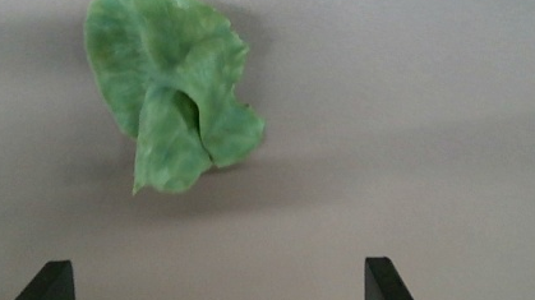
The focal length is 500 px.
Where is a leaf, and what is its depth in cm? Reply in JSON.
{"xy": [166, 54], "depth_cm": 24.9}
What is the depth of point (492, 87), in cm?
26.8
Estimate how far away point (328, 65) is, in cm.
26.5
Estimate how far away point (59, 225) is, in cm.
28.3
